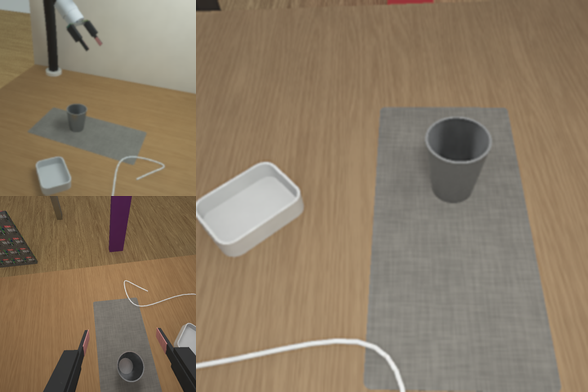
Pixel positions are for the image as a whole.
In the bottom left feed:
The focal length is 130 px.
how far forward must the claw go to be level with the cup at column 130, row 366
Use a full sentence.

In the pointing direction, the distance still to close between the jaws and the cup at column 130, row 366 is 19 cm.

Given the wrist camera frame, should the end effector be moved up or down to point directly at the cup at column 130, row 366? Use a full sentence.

Per the wrist feed, pointing the jaws at the cup at column 130, row 366 needs a move down.

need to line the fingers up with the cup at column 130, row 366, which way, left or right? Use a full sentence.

To bring the tool in line with the cup at column 130, row 366, nudge it right.

